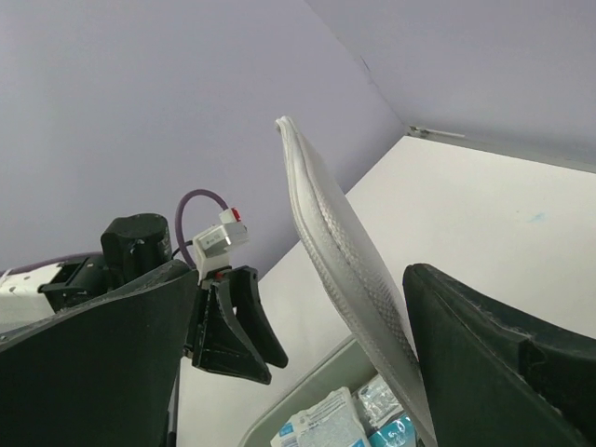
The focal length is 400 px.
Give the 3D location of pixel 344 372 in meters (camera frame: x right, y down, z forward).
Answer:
(0.049, 0.157, 0.425)

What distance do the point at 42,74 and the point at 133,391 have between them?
821 millimetres

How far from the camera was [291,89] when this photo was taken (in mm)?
836

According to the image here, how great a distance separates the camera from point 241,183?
0.871m

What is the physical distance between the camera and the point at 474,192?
572mm

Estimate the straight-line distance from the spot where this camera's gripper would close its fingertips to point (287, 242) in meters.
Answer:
0.786

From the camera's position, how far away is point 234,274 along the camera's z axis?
1.565 ft

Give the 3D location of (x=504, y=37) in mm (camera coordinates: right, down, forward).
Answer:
(228, -205, 434)

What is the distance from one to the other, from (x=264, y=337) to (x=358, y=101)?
0.594 metres

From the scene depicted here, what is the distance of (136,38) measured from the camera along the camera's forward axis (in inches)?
29.38

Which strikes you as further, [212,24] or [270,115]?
[270,115]

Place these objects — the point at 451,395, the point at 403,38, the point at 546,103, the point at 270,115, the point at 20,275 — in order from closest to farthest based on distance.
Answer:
the point at 451,395, the point at 546,103, the point at 20,275, the point at 403,38, the point at 270,115

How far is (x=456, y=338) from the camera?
0.324 ft

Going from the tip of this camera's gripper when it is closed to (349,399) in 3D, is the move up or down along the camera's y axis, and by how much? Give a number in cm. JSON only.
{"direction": "down", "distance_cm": 16.2}

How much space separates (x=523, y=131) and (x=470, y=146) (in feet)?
0.417

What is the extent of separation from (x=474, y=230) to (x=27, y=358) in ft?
1.748

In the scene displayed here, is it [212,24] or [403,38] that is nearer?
[403,38]

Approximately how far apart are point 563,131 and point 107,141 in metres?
0.763

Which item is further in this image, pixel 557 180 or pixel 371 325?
pixel 557 180

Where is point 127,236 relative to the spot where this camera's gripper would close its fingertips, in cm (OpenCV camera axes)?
(-18.5, -0.4, 28.7)

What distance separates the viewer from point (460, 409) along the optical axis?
0.097m

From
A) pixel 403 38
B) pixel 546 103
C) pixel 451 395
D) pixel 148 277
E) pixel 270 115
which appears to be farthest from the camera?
pixel 270 115

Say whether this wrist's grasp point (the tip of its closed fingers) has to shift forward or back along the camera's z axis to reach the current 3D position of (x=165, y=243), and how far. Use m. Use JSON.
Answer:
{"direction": "forward", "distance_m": 0.307}

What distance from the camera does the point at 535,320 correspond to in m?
0.090

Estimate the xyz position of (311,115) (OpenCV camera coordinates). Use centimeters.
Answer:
(3.0, -23.3, 86.1)

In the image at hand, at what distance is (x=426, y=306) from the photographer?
0.399ft

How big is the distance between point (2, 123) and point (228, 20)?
46.0 centimetres
